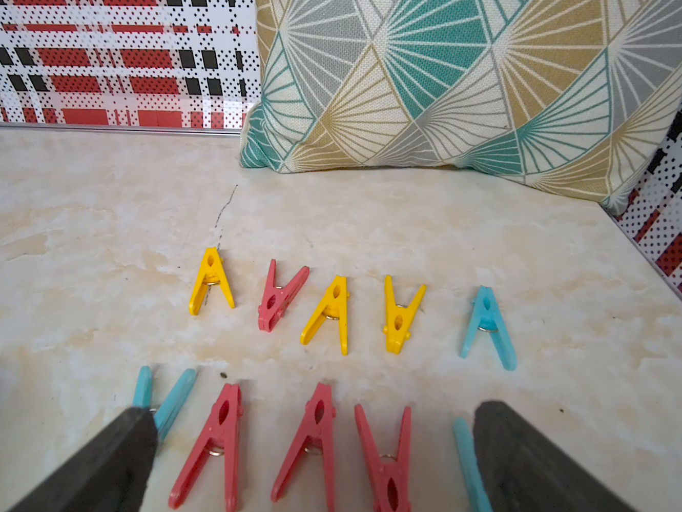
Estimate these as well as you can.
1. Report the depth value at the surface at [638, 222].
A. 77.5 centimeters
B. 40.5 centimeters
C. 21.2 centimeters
B.
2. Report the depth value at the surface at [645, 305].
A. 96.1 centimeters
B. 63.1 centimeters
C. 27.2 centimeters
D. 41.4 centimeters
C.
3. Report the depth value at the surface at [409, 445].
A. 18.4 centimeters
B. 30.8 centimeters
A.
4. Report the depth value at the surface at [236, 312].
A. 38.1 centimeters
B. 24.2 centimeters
B.
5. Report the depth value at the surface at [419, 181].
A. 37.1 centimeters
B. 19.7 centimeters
A.
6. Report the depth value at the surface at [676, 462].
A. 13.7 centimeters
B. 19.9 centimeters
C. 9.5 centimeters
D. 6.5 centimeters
B.
